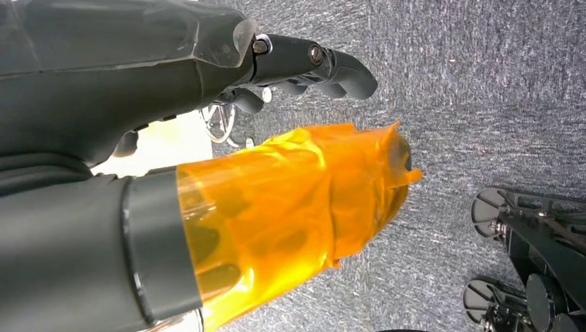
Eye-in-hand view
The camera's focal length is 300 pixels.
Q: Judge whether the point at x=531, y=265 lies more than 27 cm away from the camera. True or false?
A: True.
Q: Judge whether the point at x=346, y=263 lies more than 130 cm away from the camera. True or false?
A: False.
